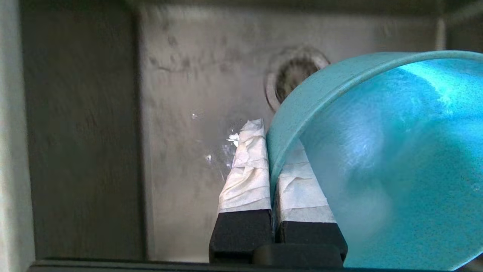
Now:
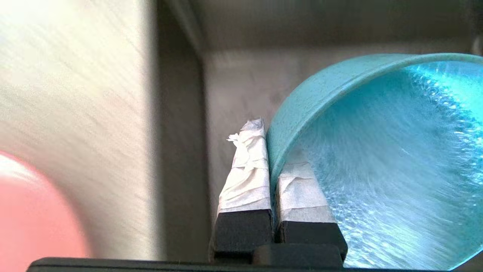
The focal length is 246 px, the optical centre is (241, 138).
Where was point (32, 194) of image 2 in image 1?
out of view
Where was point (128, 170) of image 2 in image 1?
out of view
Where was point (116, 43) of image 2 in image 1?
out of view
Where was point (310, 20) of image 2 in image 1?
out of view
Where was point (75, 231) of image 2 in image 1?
out of view
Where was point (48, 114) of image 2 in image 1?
out of view
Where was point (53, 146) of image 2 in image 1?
out of view
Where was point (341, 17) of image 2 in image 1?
out of view
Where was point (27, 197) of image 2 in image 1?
out of view
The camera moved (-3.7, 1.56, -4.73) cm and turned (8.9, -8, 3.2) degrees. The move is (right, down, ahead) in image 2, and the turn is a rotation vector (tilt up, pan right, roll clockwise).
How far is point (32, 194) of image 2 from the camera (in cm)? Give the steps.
Match in image 1: out of view, so can't triangulate
Depth by eye ~ 18.9 cm
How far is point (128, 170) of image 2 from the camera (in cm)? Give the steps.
Match in image 1: out of view, so can't triangulate
Depth by eye ~ 19.5 cm
